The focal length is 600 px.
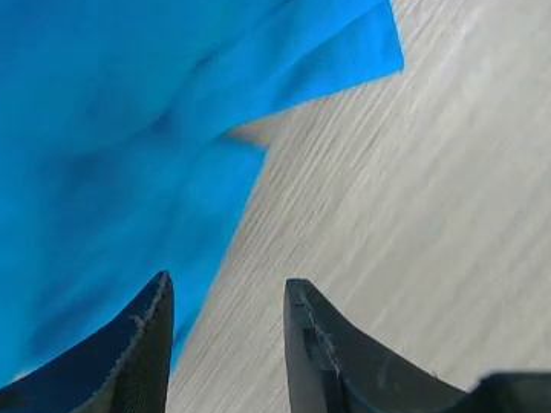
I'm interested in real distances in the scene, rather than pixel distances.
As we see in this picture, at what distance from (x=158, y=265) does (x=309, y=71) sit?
0.082 meters

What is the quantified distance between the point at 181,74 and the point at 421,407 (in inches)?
5.02

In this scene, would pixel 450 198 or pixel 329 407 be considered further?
pixel 450 198

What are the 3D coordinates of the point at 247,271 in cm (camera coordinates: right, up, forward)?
(-1.0, -2.2, 20.6)

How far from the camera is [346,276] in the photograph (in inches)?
8.18

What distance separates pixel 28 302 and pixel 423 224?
0.456 feet

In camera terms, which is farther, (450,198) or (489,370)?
(489,370)

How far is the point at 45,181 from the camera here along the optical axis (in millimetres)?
188

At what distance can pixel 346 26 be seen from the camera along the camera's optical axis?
168mm

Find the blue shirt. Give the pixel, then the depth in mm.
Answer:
(61, 43), 168 mm

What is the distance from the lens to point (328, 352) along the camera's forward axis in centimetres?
9.6

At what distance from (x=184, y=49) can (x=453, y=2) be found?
7.6 centimetres

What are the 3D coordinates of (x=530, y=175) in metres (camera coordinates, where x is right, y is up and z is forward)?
(0.080, 0.010, 0.193)

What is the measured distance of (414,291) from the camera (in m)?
0.212

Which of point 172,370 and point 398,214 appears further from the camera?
point 172,370

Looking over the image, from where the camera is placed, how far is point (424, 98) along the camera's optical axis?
0.593ft

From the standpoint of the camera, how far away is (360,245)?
0.203 m

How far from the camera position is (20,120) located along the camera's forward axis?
17.8cm
